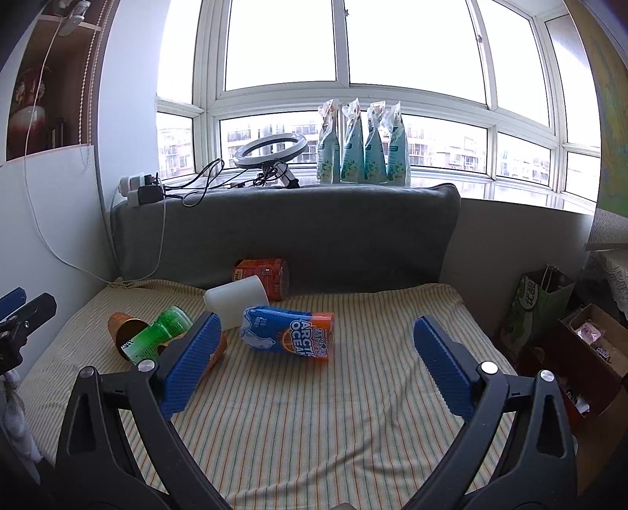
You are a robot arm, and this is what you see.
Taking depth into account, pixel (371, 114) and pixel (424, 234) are 0.347 meters apart.
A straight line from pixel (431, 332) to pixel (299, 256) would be 0.397 meters long.
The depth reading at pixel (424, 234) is 0.456 meters.
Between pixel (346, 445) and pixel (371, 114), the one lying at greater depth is pixel (371, 114).
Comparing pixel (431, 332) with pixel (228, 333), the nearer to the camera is pixel (431, 332).
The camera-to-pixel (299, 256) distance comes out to 0.478 meters.
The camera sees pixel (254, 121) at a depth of 1.112 meters.
